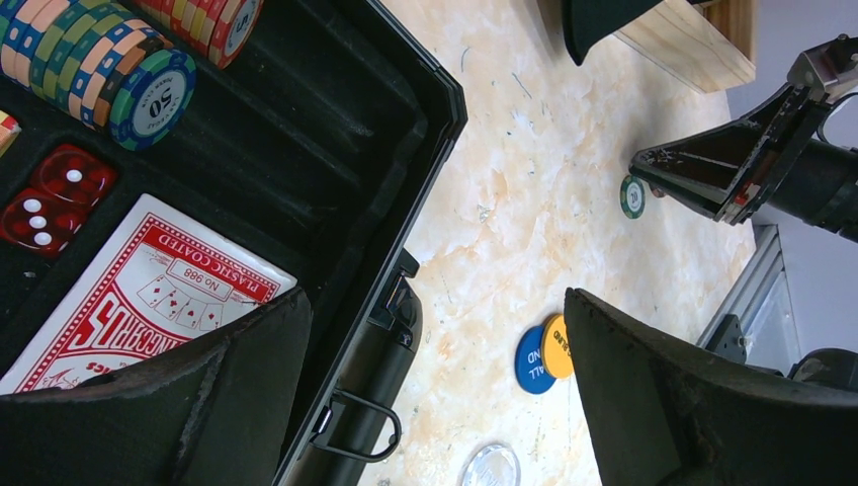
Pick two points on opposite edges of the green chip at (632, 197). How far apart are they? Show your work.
True size ≈ 3.9 cm
Endpoints: (632, 176), (632, 219)
Apparent size = 219 - 176 = 43 px
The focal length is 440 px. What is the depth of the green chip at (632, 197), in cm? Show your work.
Depth = focal length × true size / apparent size = 440 × 3.9 / 43 = 39.9 cm
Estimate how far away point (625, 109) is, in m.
0.40
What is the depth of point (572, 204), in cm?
34.7
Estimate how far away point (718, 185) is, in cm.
33.9
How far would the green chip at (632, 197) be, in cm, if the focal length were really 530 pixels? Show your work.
Depth = focal length × true size / apparent size = 530 × 3.9 / 43 = 48.1 cm
